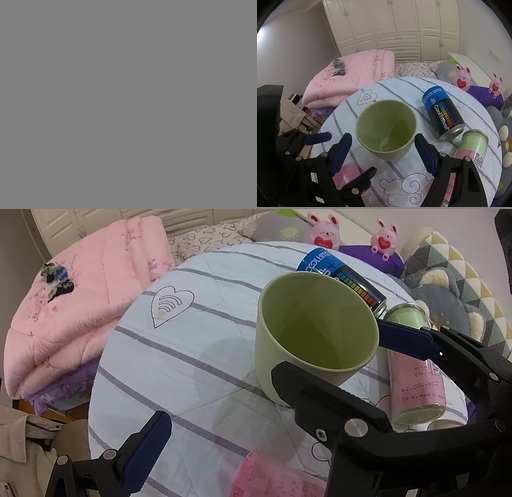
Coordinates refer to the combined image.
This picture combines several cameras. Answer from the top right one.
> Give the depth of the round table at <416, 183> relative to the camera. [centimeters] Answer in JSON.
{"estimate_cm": 13.5}
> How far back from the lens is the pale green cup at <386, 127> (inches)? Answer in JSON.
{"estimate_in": 7.0}
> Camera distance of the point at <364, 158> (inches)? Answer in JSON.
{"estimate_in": 7.4}
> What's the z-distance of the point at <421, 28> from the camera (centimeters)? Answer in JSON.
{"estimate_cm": 113.1}
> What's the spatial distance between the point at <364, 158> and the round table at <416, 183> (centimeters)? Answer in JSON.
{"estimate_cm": 11.9}
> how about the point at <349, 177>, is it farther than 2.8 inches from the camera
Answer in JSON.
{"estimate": true}
